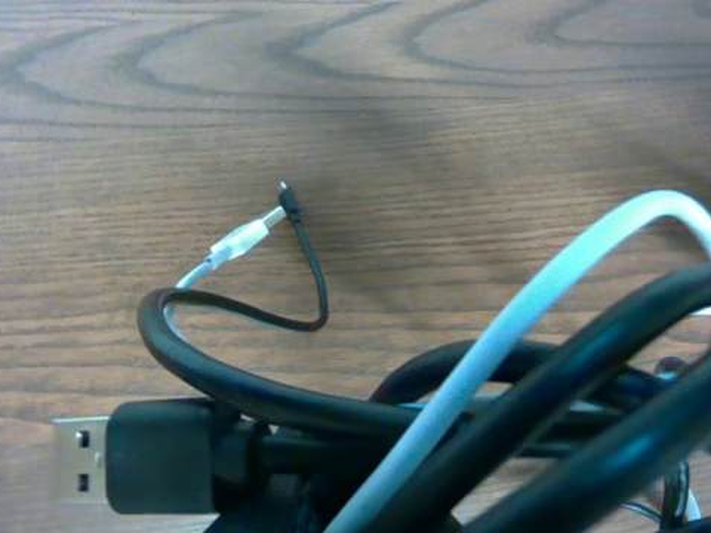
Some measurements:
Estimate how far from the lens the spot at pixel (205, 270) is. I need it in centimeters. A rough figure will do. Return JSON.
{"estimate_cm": 29}
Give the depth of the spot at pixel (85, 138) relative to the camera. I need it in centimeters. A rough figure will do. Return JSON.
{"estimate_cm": 32}
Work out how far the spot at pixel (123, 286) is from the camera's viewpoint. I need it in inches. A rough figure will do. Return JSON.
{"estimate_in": 11}
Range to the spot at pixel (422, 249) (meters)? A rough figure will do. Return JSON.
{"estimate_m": 0.31}
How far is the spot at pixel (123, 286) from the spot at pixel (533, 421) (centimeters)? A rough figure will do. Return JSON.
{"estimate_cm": 27}
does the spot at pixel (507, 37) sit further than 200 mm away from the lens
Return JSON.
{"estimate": true}
